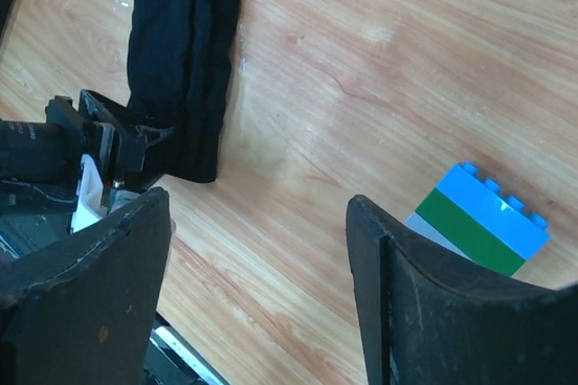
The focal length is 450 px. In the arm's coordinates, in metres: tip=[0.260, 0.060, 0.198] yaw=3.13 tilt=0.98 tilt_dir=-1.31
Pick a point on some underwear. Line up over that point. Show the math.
Underwear: pixel (186, 44)
Where the gripper would land: (367, 183)
Error right in the image ≈ -0.142 m
Error up in the image ≈ 0.112 m
Image right, in the arm's axes = (cos(yaw), sin(yaw)) = (cos(3.13), sin(3.13)) = (-1.000, 0.012)
Image up, in the arm's axes = (-sin(yaw), cos(yaw)) = (-0.012, -1.000)
Move = error right × image right + error up × image up = -0.142 × (-1.000, 0.012) + 0.112 × (-0.012, -1.000) = (0.141, -0.114) m
Target = tip + move = (0.260, 0.060) + (0.141, -0.114) = (0.401, -0.054) m
Length of the move = √(0.141² + (-0.114)²) = 0.181 m
Lined up already (within 0.02 m)? 0.181 ≥ 0.02, so no
